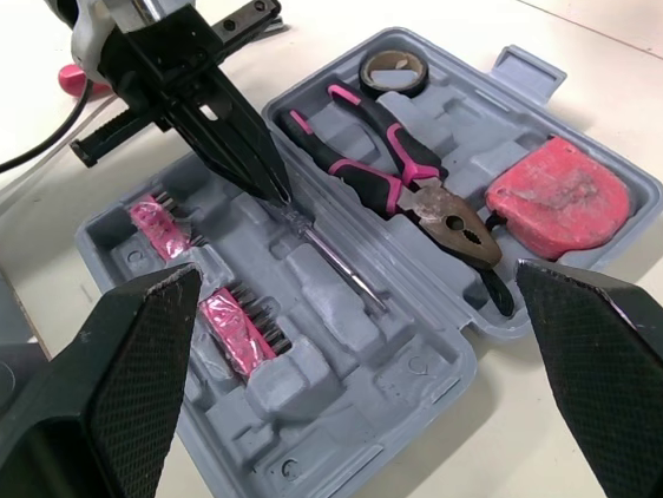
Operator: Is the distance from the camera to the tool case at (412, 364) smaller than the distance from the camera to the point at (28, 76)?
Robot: yes
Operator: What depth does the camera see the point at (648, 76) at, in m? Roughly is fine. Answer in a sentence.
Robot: The point at (648, 76) appears at a camera distance of 0.29 m.
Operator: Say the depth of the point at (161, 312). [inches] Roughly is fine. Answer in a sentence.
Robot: The range from the camera to the point at (161, 312) is 3 in.
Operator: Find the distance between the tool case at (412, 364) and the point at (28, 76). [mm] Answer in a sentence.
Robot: The segment joining the tool case at (412, 364) and the point at (28, 76) has a length of 388 mm.
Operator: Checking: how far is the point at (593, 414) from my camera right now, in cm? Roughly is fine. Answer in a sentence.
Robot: In this image, the depth of the point at (593, 414) is roughly 8 cm.
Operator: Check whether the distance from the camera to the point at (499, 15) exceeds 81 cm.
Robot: no
